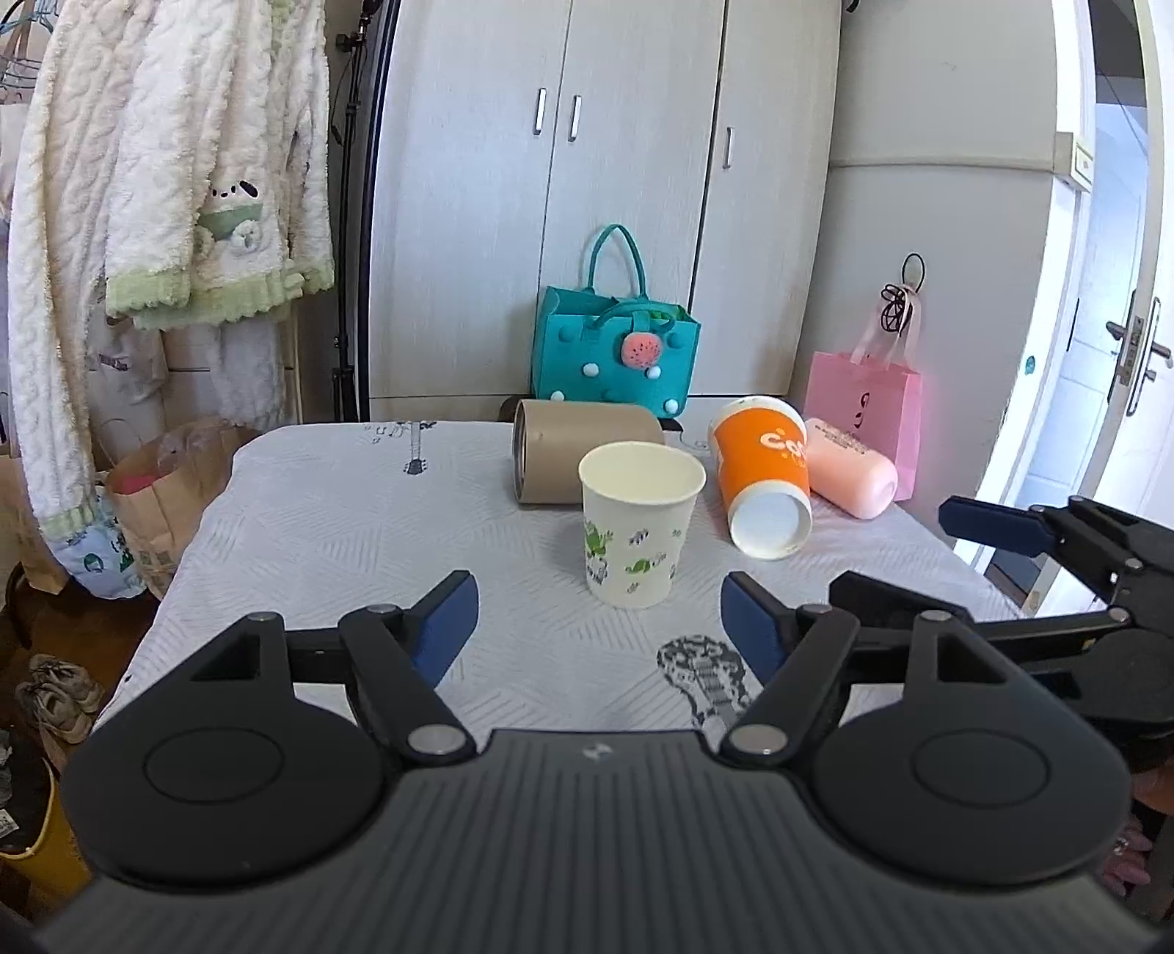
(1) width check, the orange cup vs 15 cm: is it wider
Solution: Nope
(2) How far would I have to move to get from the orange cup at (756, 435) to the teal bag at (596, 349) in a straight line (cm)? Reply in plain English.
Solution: I'd say 56.6 cm.
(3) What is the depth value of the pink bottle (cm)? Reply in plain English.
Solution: Roughly 42.6 cm.
